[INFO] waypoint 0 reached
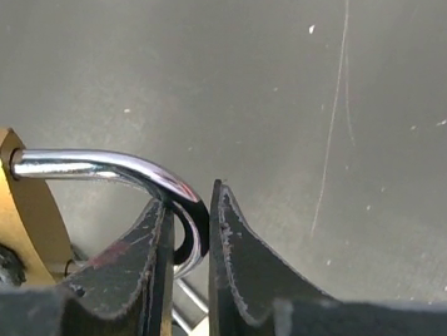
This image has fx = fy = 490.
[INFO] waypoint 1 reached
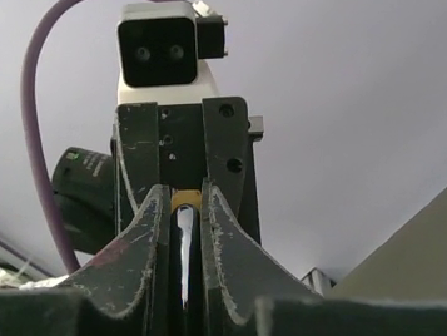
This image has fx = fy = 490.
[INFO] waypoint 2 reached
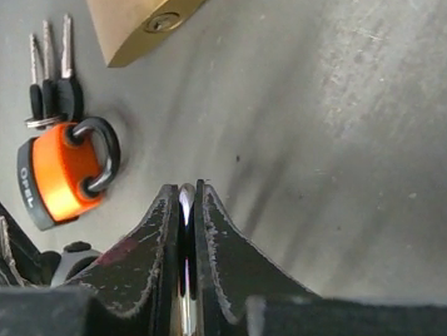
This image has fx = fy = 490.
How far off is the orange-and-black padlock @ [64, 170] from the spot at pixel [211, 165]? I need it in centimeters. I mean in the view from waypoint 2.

About 8.0 centimeters

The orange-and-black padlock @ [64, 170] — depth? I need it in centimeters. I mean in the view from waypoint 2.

About 22.2 centimeters

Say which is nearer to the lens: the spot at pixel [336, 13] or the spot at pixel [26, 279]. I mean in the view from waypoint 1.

The spot at pixel [336, 13]

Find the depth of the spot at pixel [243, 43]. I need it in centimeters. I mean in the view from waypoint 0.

About 37.8 centimeters

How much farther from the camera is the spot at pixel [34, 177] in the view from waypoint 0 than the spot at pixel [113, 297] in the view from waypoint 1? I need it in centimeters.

5.0 centimeters

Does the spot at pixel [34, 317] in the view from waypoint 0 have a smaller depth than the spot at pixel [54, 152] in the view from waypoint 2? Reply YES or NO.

YES

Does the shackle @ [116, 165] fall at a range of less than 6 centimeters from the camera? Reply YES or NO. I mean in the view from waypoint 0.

NO

